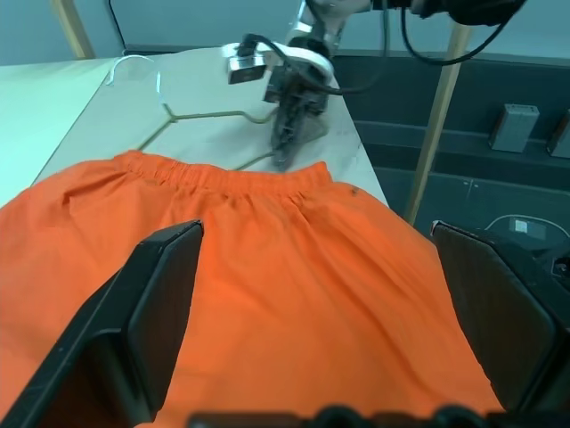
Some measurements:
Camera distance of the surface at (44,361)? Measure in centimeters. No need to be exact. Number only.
6
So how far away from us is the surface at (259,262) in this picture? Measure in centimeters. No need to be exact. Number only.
28
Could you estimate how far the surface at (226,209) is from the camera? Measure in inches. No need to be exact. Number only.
13
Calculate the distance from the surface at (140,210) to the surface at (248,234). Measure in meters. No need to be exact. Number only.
0.09
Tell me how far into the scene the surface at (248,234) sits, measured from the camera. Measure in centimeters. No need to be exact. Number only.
30
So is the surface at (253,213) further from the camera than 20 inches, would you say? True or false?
False
